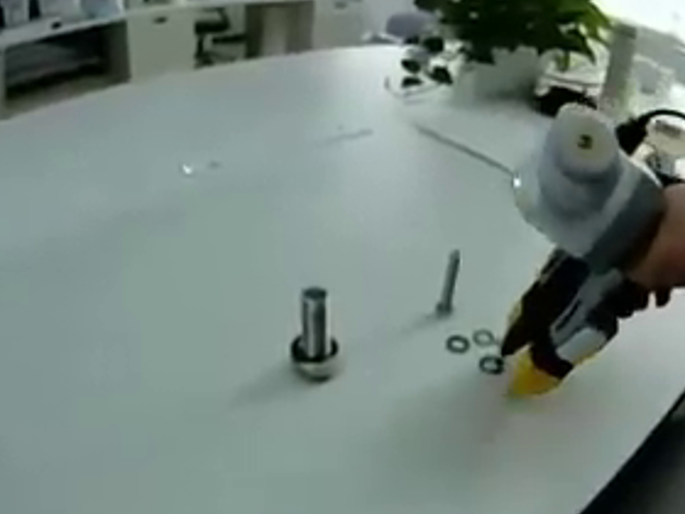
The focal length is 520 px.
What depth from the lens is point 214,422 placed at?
1.089 ft

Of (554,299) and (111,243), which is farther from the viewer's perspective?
(111,243)

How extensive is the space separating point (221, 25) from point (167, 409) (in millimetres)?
4531

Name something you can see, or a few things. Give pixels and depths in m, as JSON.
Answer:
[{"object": "potted plant", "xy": [522, 15], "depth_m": 0.904}]

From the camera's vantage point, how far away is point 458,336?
412 millimetres

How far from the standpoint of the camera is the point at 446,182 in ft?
2.17

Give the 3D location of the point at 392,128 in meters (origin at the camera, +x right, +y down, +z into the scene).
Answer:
(0.080, -0.211, 0.829)

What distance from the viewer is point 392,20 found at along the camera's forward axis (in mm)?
3271

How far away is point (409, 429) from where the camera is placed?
0.33 meters

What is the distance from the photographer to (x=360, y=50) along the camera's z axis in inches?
55.28

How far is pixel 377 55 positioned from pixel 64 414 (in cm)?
125.9

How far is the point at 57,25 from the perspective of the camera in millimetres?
2539

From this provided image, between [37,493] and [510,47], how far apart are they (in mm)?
1030

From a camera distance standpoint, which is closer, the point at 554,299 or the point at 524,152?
the point at 554,299

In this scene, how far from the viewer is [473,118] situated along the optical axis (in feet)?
2.94

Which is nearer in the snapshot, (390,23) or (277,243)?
(277,243)

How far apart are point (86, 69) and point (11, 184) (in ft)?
15.62

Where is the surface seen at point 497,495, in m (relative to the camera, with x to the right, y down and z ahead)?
(0.096, 0.147, 0.288)
